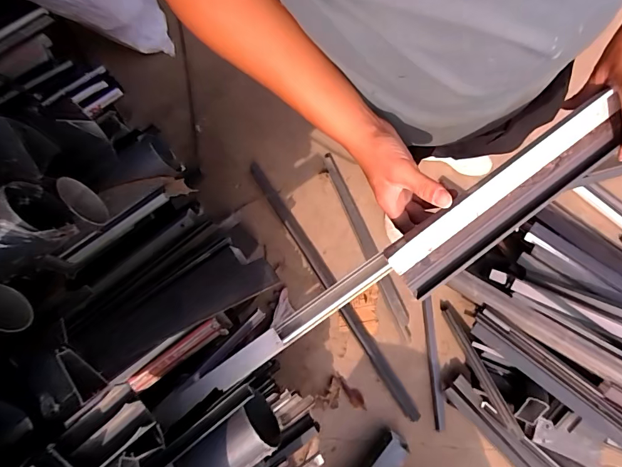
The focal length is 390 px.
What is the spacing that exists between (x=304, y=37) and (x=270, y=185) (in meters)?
1.09

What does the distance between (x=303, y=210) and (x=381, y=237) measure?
0.30 metres

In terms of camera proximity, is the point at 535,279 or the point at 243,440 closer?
the point at 243,440

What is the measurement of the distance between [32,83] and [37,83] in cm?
2.0

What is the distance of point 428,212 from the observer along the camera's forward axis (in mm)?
483

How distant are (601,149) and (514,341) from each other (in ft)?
2.93

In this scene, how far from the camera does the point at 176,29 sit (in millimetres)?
1702

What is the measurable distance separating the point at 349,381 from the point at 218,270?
1.919 ft

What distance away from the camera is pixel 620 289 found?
1149 millimetres

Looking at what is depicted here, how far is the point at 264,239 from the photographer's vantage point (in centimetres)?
148.2

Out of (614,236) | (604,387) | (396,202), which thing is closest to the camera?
(396,202)

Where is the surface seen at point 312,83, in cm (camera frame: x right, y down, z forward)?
(0.4, -16.2, 41.4)

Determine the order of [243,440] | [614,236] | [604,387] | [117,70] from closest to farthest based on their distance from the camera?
[243,440] < [604,387] < [614,236] < [117,70]

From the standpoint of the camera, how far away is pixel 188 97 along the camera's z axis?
1620 millimetres

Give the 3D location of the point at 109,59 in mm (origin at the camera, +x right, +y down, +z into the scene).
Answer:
(-797, -706, 1663)

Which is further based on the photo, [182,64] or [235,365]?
[182,64]

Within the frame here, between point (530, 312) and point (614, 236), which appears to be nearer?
point (530, 312)

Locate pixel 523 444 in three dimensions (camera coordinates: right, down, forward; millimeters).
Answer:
(654, 643, 1178)

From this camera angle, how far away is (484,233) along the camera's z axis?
42.4 cm

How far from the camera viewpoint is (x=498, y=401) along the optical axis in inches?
45.92

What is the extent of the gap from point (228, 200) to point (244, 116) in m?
0.35

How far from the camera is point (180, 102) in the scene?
161.6cm

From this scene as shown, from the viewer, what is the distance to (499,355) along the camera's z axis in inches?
45.53
